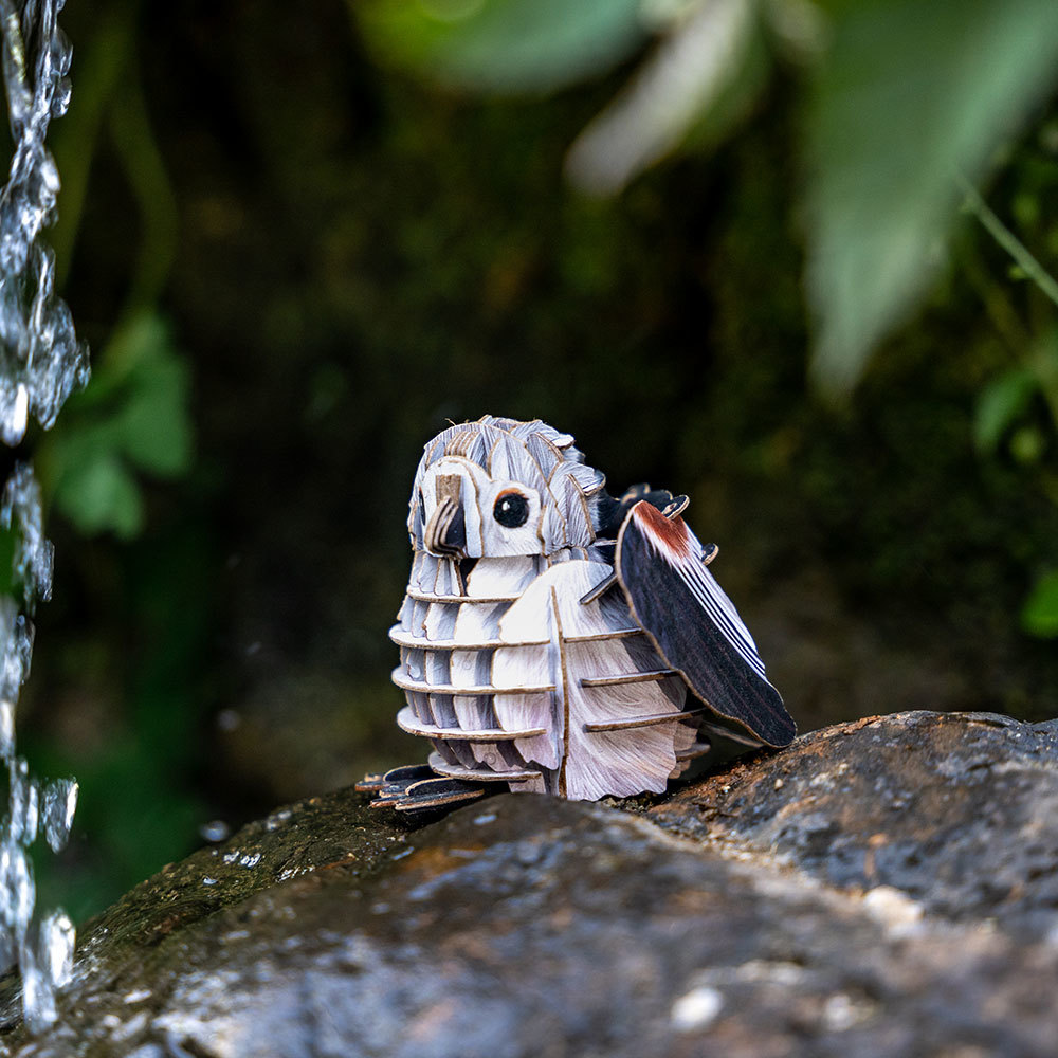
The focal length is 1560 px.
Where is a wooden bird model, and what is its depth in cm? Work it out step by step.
Position in the image: (559, 628)
Opposite edges: (416, 473), (686, 765)
Apparent size = √((686 − 416)² + (765 − 473)²) = 398 px
Physical size ≈ 7.0 cm
Depth = focal length × physical size ÷ apparent size = 1560 × 7.0 ÷ 398 = 27.4 cm
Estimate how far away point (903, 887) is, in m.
0.233
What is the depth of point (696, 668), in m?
0.272
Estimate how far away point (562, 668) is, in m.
0.270
